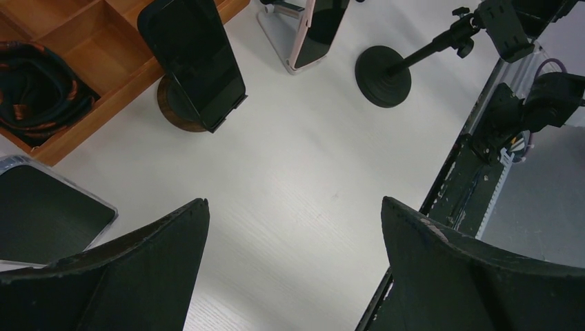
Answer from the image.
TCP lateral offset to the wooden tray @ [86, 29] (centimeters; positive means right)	-24.3
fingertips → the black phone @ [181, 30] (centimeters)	20.4
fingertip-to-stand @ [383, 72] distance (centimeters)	43.6
